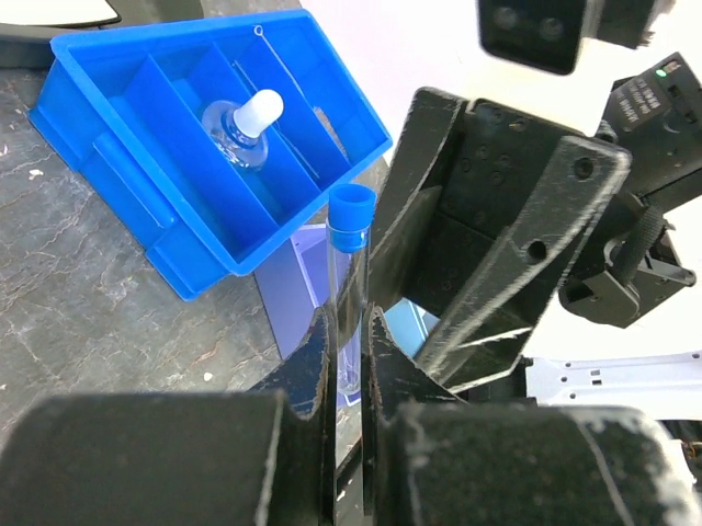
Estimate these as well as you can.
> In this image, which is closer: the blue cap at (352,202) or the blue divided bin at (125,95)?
The blue cap
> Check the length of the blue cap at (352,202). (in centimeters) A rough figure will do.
2 centimeters
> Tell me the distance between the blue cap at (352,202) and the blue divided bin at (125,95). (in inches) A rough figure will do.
14 inches
